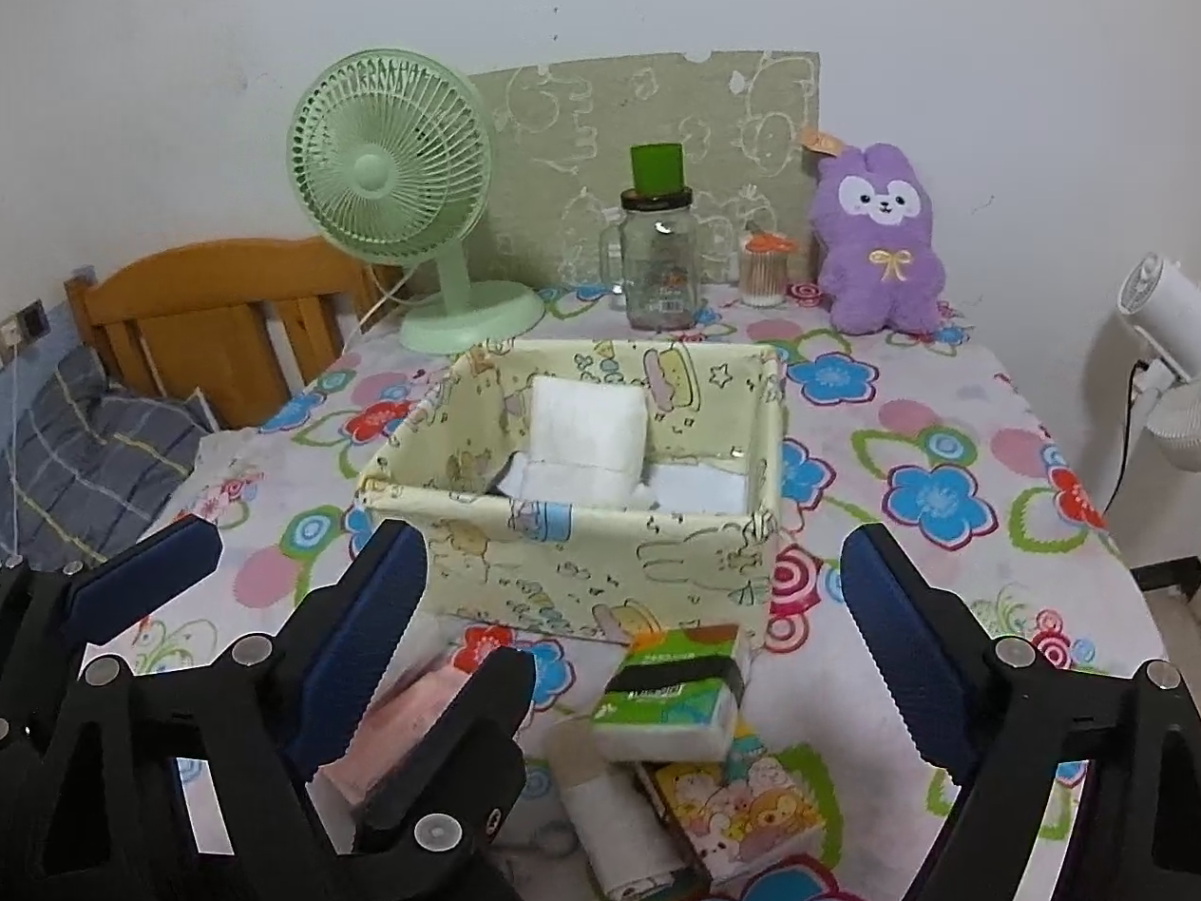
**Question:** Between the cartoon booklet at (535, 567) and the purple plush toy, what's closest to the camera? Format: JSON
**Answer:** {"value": "cartoon booklet"}

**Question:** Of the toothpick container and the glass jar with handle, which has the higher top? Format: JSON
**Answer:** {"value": "glass jar with handle"}

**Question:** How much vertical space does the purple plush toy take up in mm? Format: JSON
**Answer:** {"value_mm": 157}

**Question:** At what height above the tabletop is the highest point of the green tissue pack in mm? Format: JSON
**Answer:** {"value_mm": 55}

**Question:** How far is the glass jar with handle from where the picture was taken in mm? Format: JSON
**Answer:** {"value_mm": 566}

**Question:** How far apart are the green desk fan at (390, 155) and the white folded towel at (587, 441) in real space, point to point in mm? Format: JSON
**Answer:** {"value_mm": 321}

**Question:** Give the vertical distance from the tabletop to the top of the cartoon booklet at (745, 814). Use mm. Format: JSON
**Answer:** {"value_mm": 27}

